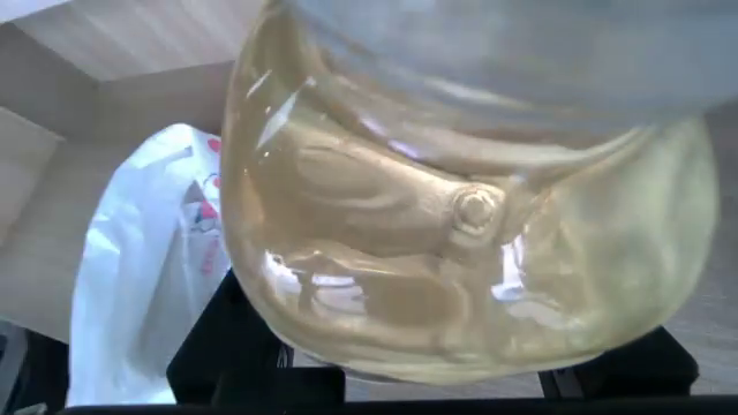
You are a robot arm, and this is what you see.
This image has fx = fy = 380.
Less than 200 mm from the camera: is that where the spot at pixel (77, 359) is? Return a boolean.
false
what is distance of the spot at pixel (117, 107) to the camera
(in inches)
I'd say 29.2 in.
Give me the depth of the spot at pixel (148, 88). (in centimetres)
73.3 cm.
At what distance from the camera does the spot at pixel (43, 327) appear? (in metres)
Somewhere near 0.529 m.
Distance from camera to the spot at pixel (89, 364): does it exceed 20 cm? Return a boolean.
true
